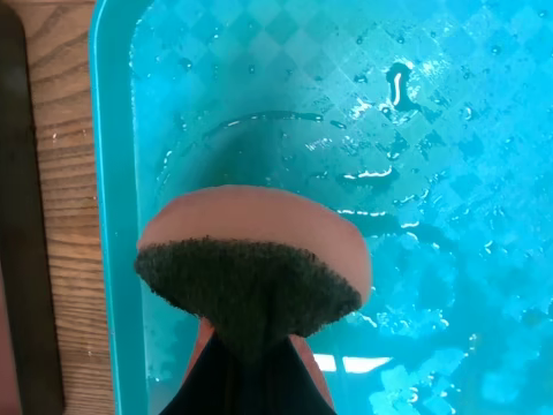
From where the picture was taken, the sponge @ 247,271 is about 0.074 m away.
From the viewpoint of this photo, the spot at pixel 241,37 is 0.178 m away.
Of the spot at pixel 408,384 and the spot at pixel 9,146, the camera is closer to the spot at pixel 9,146.
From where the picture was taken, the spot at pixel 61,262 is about 0.205 m away.
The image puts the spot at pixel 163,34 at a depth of 0.178 m.
